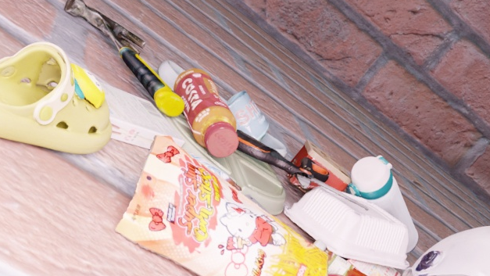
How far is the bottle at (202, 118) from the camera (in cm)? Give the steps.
Edge pixels: (190, 69), (226, 156)
Physical size across the view ≈ 12.2 cm
Size in the image = √((226 - 190)² + (156 - 69)²) = 94 px
Focal length ≈ 720 px
Distance from the camera = focal length × physical size / size in the image = 720 × 12.2 / 94 = 93.4 cm
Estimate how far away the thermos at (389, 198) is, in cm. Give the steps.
Edge pixels: (352, 168), (418, 239)
Physical size across the view ≈ 15.7 cm
Size in the image = √((418 - 352)² + (239 - 168)²) = 97 px
Distance from the camera = focal length × physical size / size in the image = 720 × 15.7 / 97 = 116.5 cm
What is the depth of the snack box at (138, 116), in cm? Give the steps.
Edge pixels: (103, 85), (183, 144)
Physical size across the view ≈ 11.6 cm
Size in the image = √((183 - 103)² + (144 - 85)²) = 99 px
Distance from the camera = focal length × physical size / size in the image = 720 × 11.6 / 99 = 84.4 cm
